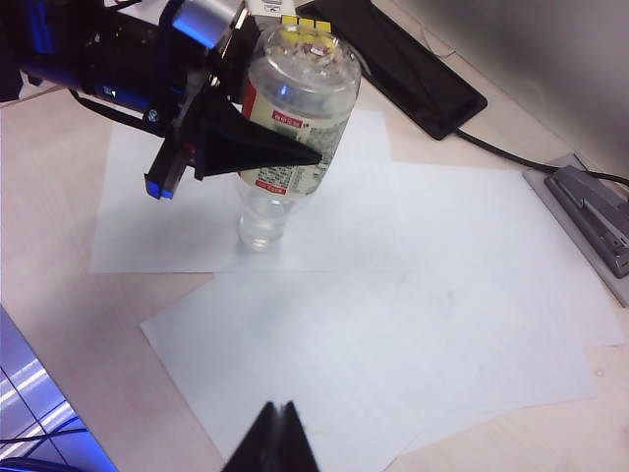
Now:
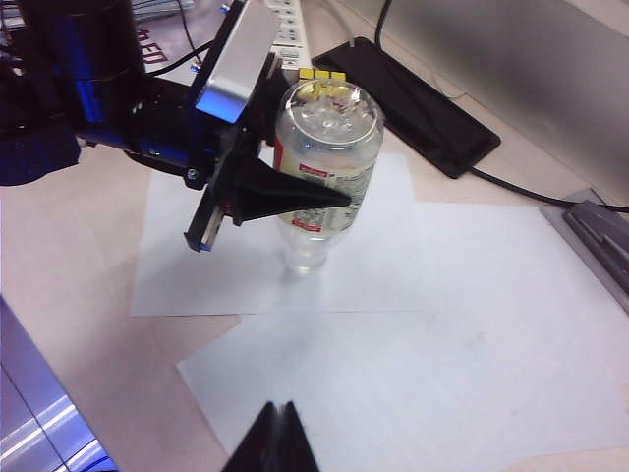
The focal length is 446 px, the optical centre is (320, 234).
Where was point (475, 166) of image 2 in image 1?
[460, 128]
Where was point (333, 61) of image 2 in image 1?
[319, 11]
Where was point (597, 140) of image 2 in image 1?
[583, 105]
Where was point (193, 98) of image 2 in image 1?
moved
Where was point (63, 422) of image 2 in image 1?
[36, 384]
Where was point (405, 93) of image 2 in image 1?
[392, 50]
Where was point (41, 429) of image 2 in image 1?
[15, 390]
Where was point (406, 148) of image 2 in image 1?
[391, 107]
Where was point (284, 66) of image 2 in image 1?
[265, 12]
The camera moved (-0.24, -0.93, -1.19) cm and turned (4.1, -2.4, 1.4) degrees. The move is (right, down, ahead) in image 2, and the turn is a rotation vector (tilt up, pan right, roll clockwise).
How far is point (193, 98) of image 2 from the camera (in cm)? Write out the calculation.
Same point in image 1: it moved, so can't triangulate
Estimated depth ≈ 24.1 cm
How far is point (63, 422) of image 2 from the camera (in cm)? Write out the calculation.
Same point in image 1: (36, 384)
Lens distortion: small
Corrected for the turn = (36, 384) rotated by (-4.1, 2.4, -1.4) degrees = (58, 423)
Parallax in x = 58 − 63 = -5 px, too small to triangulate
Estimated depth ≈ 108.5 cm
